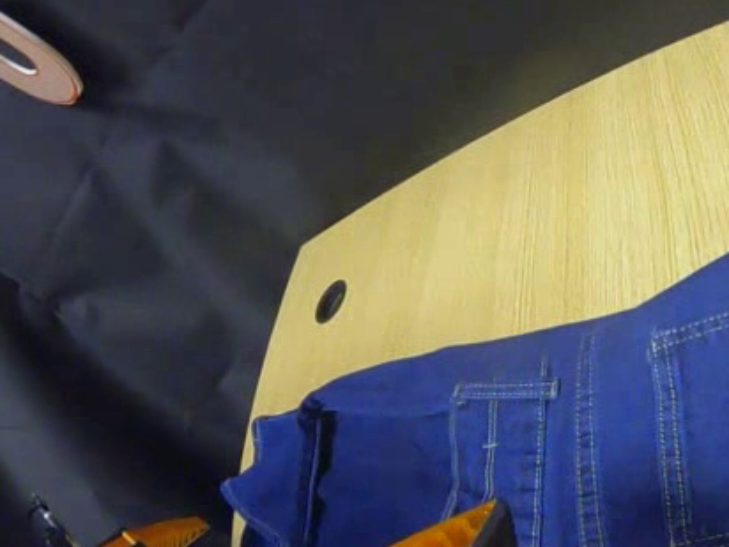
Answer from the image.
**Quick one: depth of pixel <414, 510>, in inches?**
13.3 in.

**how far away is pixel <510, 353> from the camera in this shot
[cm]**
29.4 cm.

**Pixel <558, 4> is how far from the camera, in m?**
0.371 m.

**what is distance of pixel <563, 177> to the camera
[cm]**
40.3 cm.

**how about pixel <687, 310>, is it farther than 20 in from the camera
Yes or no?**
No.

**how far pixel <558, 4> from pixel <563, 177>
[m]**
0.155 m.

